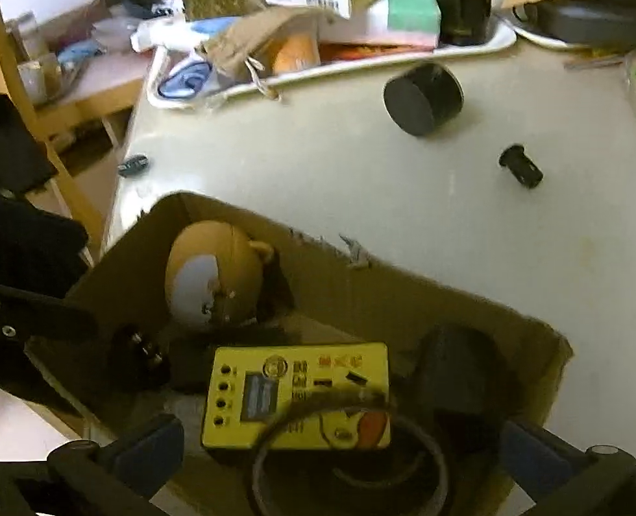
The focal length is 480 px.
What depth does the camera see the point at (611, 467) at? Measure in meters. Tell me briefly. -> Around 0.071 meters.
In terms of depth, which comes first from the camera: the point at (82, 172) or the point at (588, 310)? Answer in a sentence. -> The point at (588, 310) is nearer.
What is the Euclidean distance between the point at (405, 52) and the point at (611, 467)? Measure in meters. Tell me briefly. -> Somewhere around 0.497 meters.
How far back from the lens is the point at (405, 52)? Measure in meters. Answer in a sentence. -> It's roughly 0.490 meters from the lens.
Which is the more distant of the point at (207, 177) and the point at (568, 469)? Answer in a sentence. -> The point at (207, 177), it's more distant.
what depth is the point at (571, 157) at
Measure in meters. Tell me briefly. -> Close to 0.373 meters.
